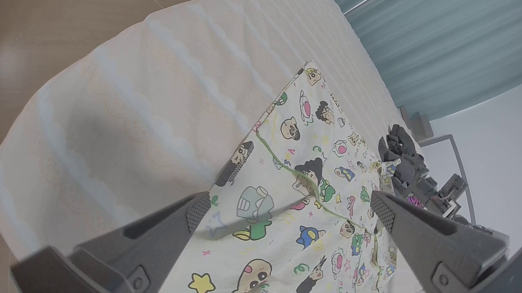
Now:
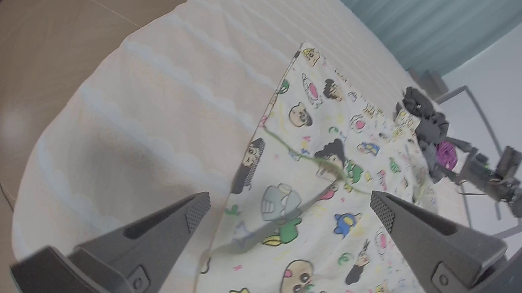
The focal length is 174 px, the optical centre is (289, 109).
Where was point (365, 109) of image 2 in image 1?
[350, 136]
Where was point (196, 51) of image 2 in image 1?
[211, 46]
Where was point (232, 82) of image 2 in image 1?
[237, 83]
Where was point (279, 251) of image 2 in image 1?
[245, 246]
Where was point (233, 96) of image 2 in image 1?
[236, 97]
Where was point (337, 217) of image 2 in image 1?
[302, 228]
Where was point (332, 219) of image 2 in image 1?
[298, 229]
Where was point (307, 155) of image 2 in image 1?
[288, 166]
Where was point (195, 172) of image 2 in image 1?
[187, 157]
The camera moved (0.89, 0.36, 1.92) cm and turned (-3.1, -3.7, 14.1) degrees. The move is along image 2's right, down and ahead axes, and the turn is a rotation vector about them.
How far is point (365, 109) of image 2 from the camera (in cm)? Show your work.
Same point in image 1: (350, 136)
Lens distortion: small
Corrected for the turn = (350, 136) rotated by (3.1, 3.7, -14.1) degrees = (366, 110)
Disparity in x = 366 - 365 = 1 px, too small to triangulate
Estimated depth ≈ 38.8 cm
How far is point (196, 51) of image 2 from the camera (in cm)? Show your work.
Same point in image 1: (211, 46)
Lens distortion: too large to triangulate
Estimated depth ≈ 19.8 cm
